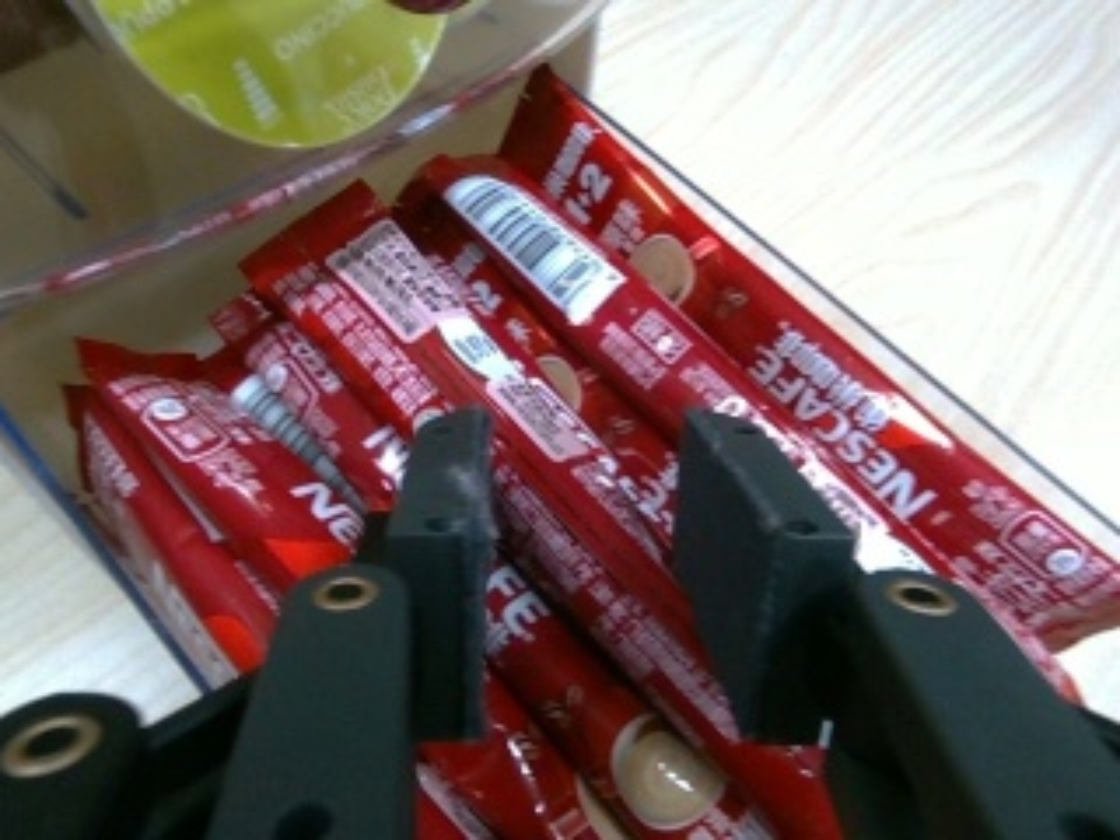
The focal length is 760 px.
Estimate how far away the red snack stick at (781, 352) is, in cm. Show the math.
Real size ~ 14.4 cm
Edge pixels: (514, 124), (1104, 629)
Apparent size = sqrt((1104 - 514)**2 + (629 - 124)**2) = 777 px
Depth = focal length * real size / apparent size = 760 * 14.4 / 777 = 14.1 cm
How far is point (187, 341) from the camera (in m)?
0.130
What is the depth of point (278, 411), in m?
0.129
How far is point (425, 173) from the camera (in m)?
0.143
